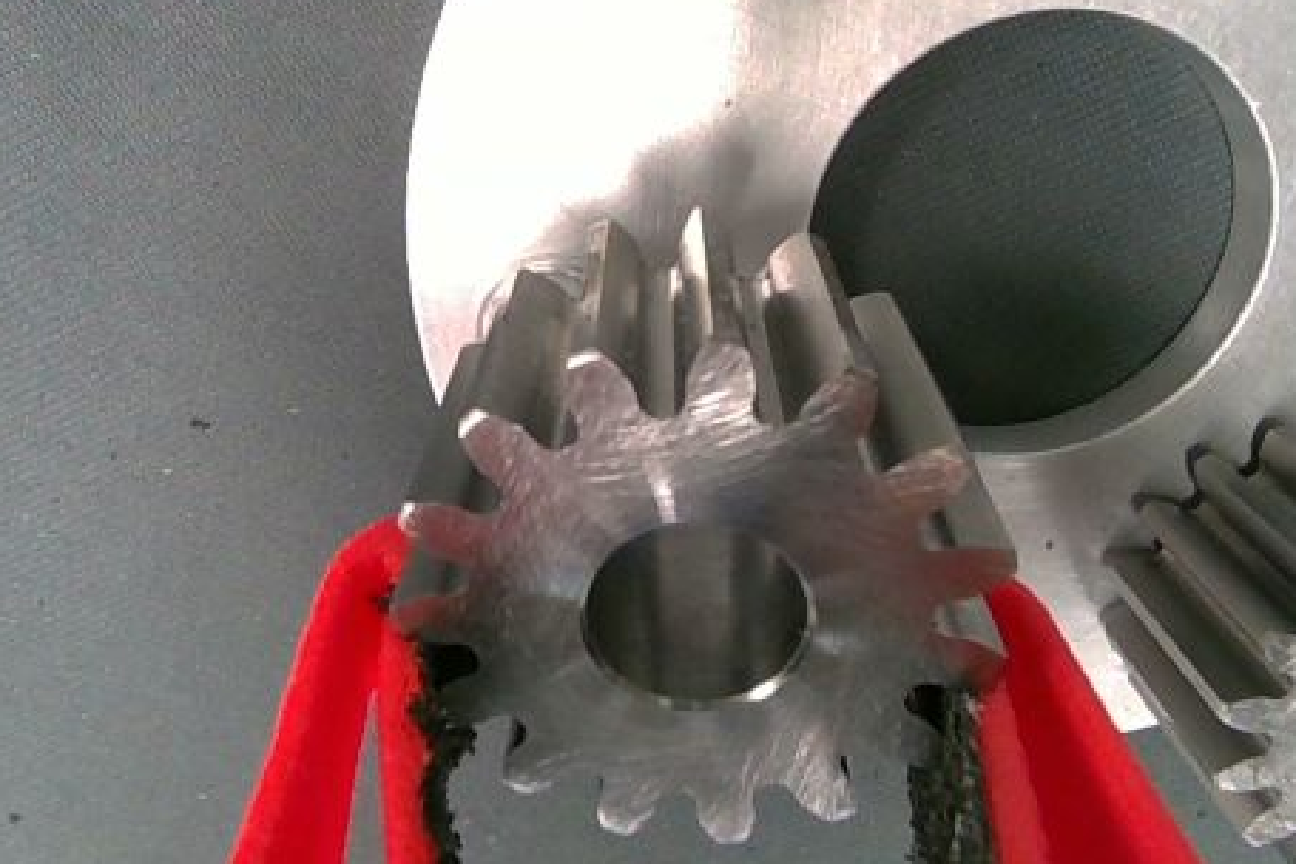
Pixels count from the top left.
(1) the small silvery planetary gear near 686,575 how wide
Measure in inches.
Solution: 1.5 inches
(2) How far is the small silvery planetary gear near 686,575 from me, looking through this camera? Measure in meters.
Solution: 0.078 meters
